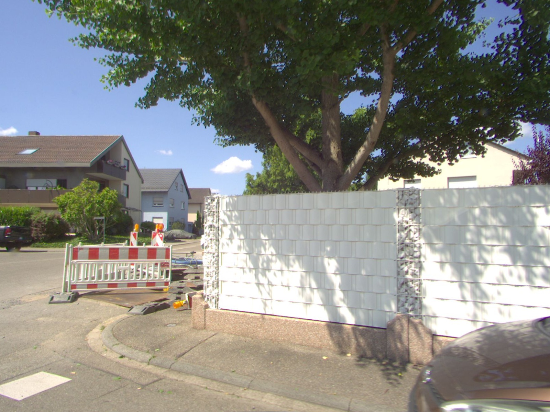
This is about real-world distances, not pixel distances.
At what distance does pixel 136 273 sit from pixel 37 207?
21.1 meters

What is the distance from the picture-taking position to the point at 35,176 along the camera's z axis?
31.1 metres

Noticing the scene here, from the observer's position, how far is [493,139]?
618 cm

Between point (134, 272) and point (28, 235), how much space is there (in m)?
16.0

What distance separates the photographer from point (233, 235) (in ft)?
16.3

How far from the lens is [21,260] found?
42.9 ft

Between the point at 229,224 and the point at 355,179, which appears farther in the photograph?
the point at 355,179

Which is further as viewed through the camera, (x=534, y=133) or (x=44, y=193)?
(x=44, y=193)

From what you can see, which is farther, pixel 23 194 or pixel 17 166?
pixel 17 166

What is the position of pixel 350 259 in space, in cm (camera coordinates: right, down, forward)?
(94, 64, 426)

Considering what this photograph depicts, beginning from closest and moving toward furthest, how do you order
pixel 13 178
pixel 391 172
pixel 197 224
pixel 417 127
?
pixel 417 127, pixel 391 172, pixel 13 178, pixel 197 224

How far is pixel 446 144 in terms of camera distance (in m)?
6.25

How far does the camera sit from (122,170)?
1364 inches

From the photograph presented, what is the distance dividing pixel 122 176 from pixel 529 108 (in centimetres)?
3529

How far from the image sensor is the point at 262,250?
4.76 metres

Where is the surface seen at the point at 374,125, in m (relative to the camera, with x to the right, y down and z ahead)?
(1.48, -1.15, 5.08)

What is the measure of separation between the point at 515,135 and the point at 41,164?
34.4 metres

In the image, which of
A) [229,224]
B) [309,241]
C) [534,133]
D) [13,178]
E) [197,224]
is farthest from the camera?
[197,224]

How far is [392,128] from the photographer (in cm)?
746

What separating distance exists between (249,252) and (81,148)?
33.8 metres

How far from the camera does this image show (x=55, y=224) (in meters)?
24.4

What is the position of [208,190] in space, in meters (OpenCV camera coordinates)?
(-14.76, -3.40, 74.52)

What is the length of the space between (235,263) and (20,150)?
3655 cm
